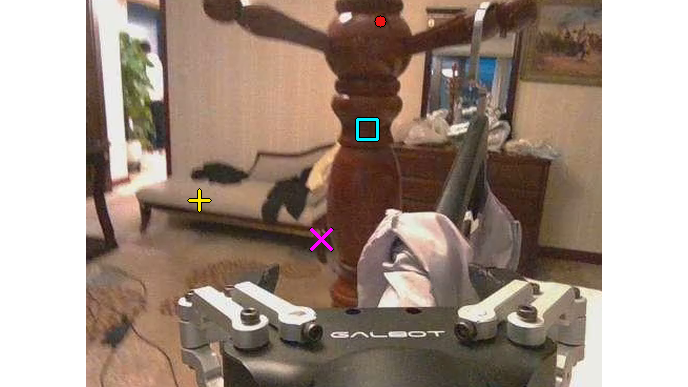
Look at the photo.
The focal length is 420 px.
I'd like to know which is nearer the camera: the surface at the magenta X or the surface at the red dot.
surface at the red dot
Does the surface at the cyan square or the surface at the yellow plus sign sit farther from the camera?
surface at the yellow plus sign
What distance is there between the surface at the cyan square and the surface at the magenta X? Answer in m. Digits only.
2.70
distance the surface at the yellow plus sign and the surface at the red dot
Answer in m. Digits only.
3.13
